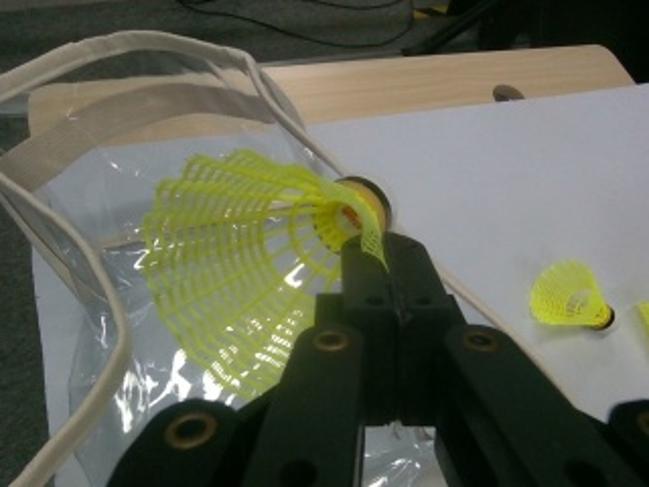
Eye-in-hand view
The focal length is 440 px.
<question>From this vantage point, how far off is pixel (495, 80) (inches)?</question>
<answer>23.0 in.</answer>
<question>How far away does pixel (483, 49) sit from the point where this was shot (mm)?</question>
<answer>1658 mm.</answer>
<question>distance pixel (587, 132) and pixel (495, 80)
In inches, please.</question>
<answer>5.3 in.</answer>
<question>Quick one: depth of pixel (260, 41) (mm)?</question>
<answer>1452 mm.</answer>
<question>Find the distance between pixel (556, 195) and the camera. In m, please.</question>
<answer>0.486 m.</answer>
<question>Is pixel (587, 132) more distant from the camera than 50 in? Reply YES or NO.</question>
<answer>NO.</answer>
